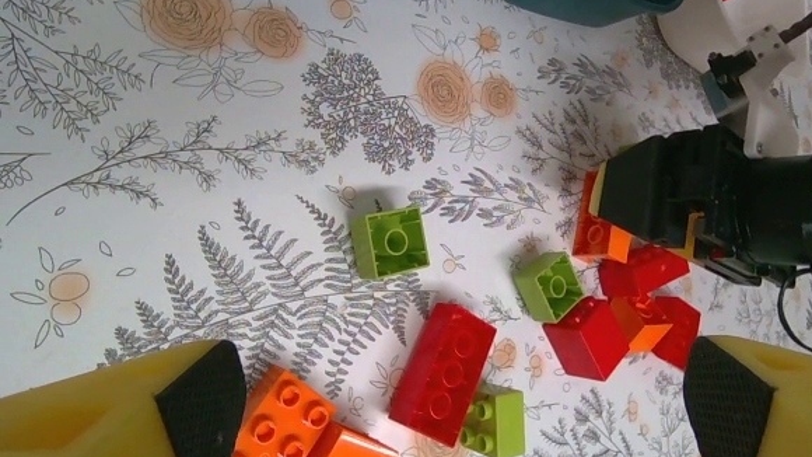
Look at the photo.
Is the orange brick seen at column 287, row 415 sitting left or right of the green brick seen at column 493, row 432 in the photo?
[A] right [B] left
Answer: B
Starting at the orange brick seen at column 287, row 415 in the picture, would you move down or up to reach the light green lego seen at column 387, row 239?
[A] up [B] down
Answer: A
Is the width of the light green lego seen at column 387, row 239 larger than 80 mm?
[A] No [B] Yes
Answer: A
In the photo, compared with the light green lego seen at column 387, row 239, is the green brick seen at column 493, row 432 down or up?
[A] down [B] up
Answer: A
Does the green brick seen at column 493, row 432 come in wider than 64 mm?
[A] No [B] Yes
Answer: A
